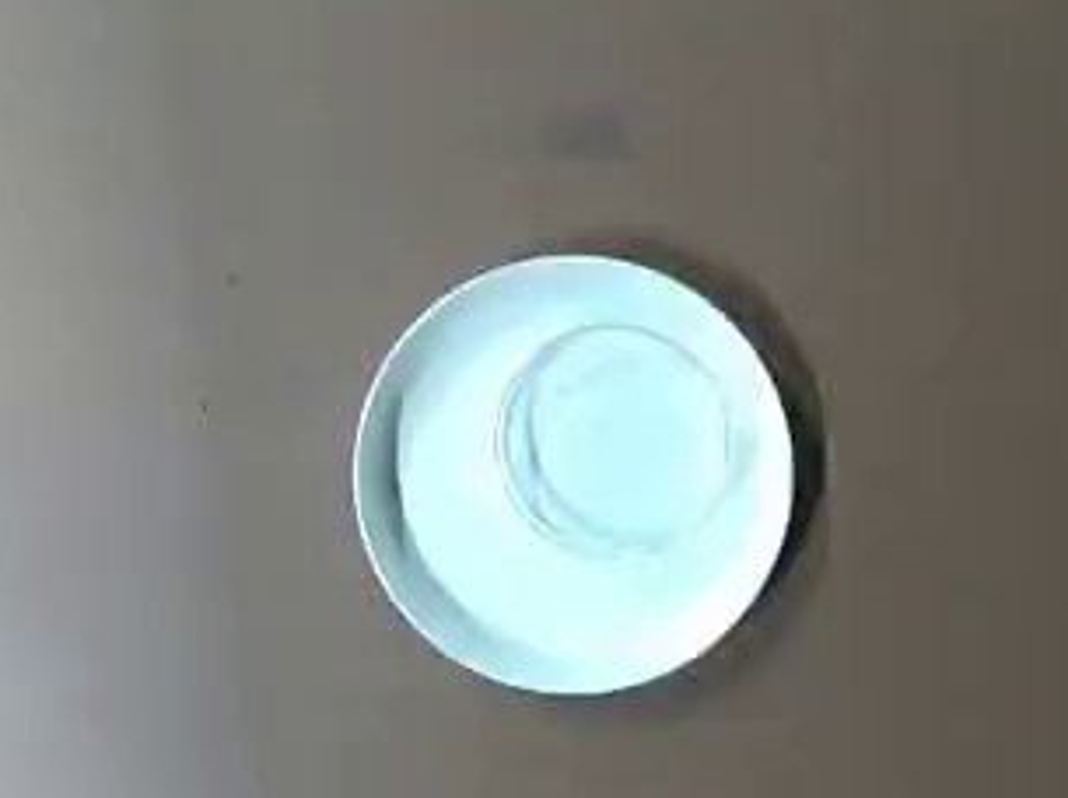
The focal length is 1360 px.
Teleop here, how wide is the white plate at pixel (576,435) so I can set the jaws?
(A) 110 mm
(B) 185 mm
(B) 185 mm

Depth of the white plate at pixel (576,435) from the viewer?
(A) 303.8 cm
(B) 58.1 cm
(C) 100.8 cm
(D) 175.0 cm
(B) 58.1 cm

